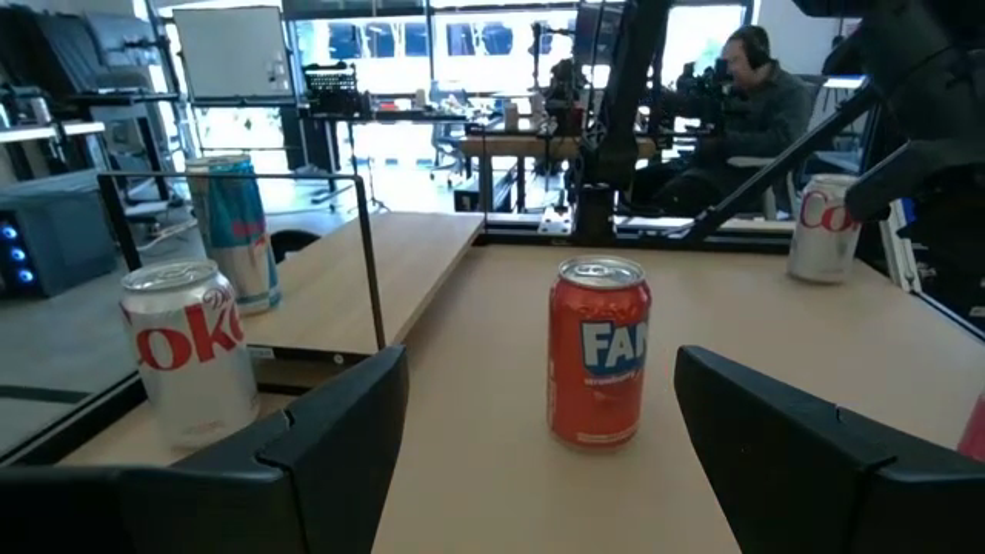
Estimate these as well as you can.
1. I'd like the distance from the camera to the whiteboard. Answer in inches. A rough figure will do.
151 in
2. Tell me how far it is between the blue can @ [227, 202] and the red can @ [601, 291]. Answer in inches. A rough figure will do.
12 in
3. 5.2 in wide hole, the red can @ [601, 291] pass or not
Yes
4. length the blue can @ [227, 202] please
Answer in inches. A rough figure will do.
5 in
